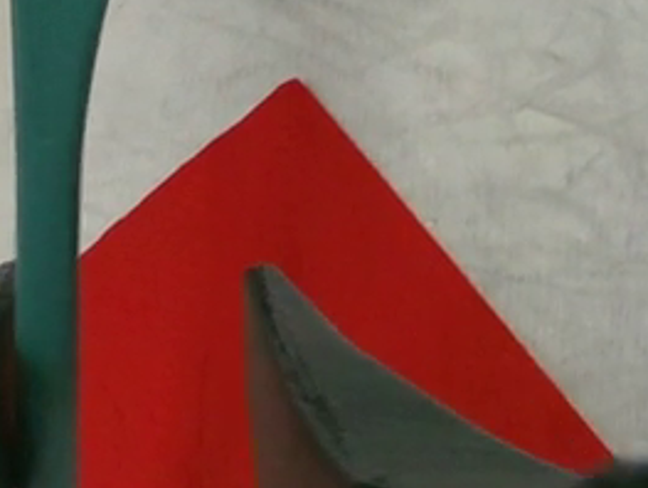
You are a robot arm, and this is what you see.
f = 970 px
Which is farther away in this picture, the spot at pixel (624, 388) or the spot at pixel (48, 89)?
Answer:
the spot at pixel (624, 388)
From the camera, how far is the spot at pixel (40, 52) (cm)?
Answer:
approx. 8.5 cm
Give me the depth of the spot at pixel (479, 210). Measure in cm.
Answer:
approx. 34.2 cm
